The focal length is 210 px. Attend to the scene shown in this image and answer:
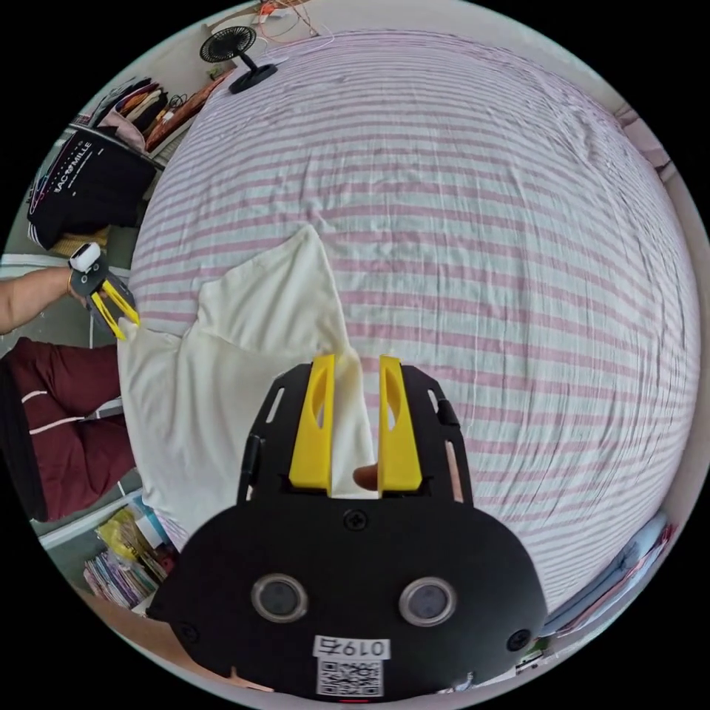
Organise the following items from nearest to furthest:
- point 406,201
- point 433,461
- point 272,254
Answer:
point 433,461
point 406,201
point 272,254

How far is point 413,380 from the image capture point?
0.317 ft

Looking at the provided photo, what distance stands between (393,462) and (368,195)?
0.859 ft

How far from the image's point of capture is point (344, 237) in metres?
0.207

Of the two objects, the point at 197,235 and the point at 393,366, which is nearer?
the point at 393,366

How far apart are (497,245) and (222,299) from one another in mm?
335

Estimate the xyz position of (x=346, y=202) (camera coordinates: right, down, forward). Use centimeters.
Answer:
(-1.2, -18.5, 20.2)

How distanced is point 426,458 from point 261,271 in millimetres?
255

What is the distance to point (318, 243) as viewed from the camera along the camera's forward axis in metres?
0.208

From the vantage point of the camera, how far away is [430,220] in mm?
187

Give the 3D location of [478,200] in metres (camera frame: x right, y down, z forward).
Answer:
(0.139, -0.183, 0.170)

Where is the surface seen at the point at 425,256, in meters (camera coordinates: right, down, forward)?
(0.071, -0.107, 0.192)

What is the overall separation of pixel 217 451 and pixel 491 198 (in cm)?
48.8

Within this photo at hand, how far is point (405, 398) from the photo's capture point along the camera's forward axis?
0.087m

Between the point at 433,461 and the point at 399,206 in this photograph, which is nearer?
the point at 433,461

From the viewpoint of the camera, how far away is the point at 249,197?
0.223 m

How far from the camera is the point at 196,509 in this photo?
0.276 metres

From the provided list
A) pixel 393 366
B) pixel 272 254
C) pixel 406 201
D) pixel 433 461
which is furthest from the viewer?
pixel 272 254

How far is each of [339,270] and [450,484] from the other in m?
0.212

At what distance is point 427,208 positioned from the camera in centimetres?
18.6

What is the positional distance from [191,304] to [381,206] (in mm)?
302

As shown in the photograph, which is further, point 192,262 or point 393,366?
point 192,262

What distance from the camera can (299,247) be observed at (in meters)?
0.213
